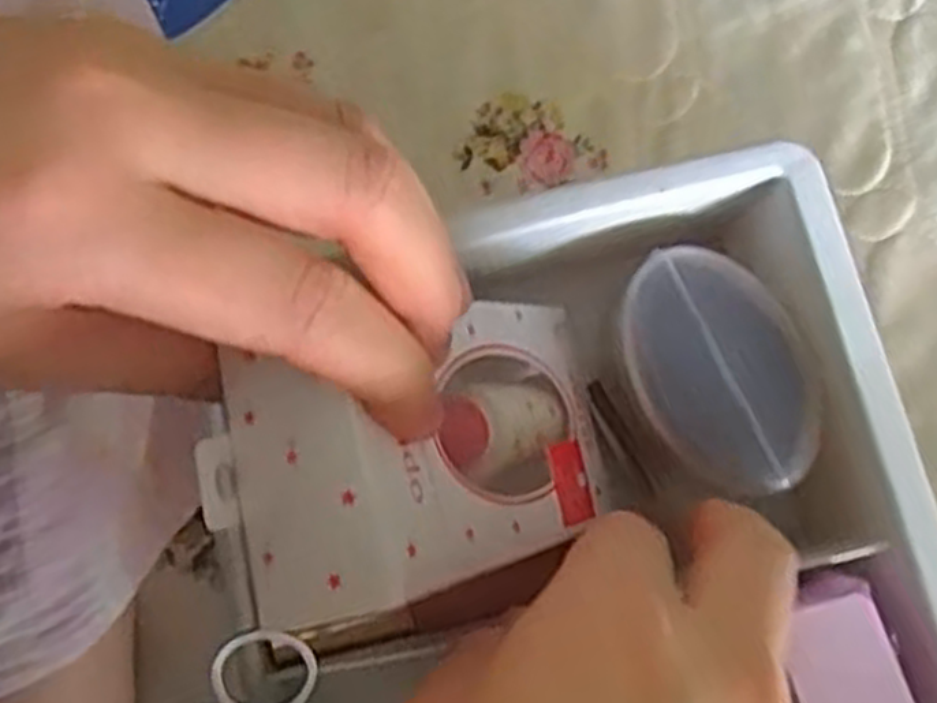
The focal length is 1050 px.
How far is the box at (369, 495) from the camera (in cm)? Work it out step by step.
Edge pixels: (207, 521), (592, 428)
True span ≈ 9.1 cm
Span in pixels = sqrt((592 - 207)^2 + (521 - 428)^2) = 396 px
Depth = focal length * true span / span in pixels = 1050 * 9.1 / 396 = 24.1 cm
